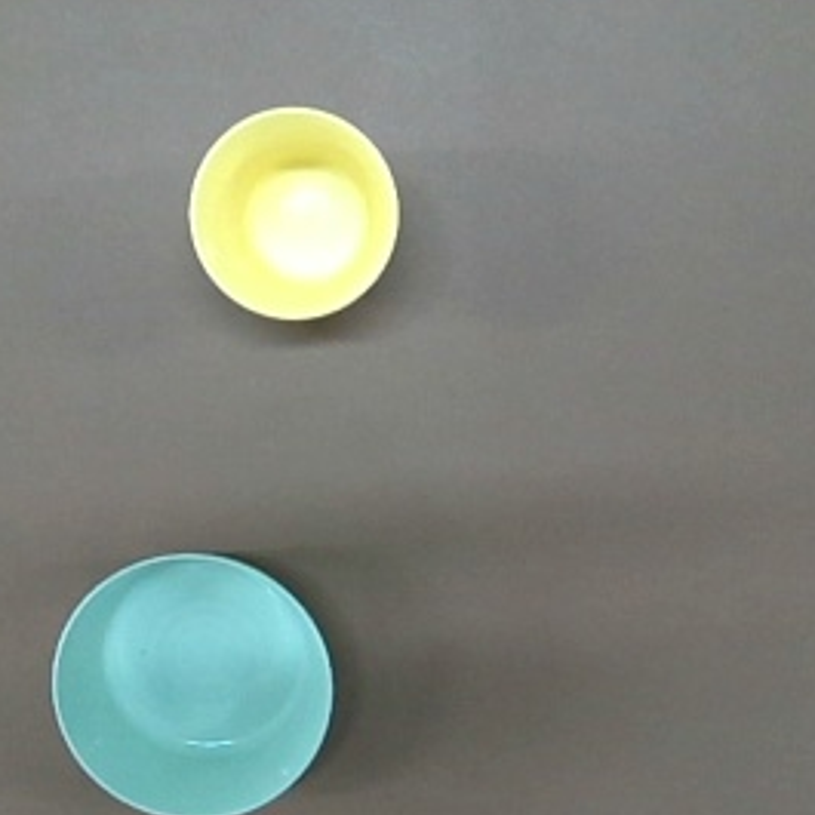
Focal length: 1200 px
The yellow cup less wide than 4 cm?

No.

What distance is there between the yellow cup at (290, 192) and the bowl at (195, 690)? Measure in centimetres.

22.9 cm

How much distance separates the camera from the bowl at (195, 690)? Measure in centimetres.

About 55.1 cm from the camera.

